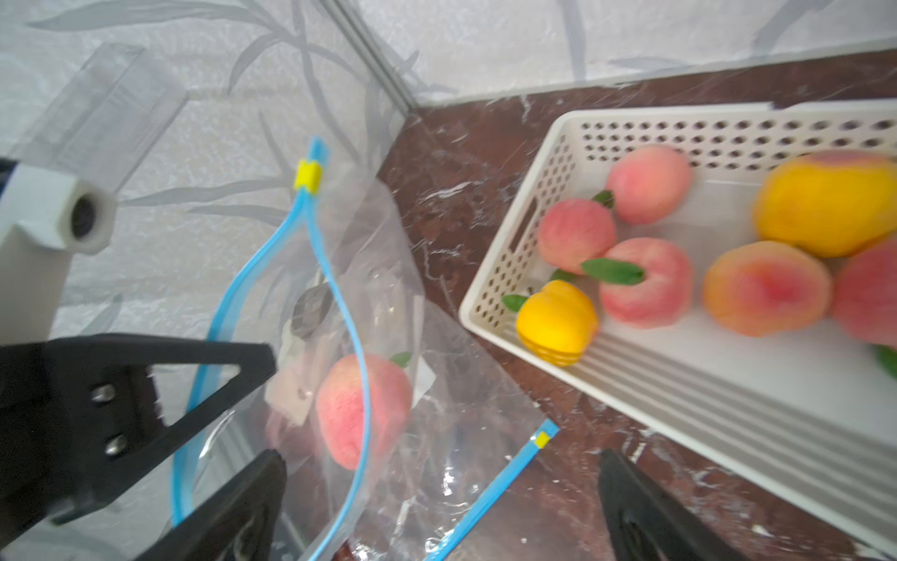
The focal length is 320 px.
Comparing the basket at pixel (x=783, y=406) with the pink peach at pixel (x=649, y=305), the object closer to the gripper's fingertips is the pink peach.
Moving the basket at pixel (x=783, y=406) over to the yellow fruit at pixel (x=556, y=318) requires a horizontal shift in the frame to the left.
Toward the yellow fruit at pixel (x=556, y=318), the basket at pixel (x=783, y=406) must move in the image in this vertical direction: up.
